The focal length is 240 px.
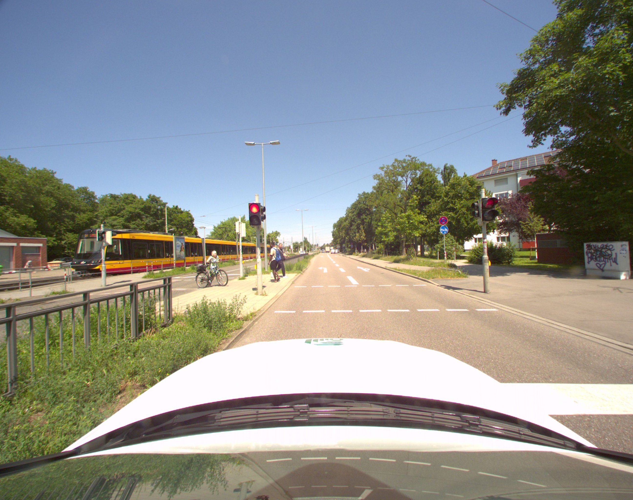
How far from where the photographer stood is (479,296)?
24.0 ft

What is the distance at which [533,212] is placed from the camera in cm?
1403

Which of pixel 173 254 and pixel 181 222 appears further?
pixel 181 222

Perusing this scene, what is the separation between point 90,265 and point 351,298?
15931 millimetres

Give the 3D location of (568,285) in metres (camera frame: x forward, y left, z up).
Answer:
(7.72, -8.07, -1.19)

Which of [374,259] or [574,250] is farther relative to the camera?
[374,259]

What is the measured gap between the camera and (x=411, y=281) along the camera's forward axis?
1071cm

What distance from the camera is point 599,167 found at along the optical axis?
449 inches

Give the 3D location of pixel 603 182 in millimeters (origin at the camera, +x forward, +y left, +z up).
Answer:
(10257, -12215, 2826)

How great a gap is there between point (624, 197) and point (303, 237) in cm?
3580

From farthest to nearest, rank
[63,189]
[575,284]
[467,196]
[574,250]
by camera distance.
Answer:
[63,189] > [467,196] > [574,250] > [575,284]

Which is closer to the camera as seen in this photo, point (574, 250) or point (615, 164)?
point (615, 164)

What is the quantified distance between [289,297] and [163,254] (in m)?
19.1

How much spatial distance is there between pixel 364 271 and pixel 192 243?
19883mm

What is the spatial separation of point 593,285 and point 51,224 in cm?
9454

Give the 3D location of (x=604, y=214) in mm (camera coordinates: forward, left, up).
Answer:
(10099, -12082, 1415)

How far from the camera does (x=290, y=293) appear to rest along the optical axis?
8340 mm

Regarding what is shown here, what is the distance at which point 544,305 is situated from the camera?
19.3ft

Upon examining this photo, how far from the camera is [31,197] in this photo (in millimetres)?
45117

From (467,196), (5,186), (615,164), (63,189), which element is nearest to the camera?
(615,164)

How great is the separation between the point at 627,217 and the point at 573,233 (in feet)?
8.62

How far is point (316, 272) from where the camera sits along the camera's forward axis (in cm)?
1583

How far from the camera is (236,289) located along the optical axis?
887 centimetres
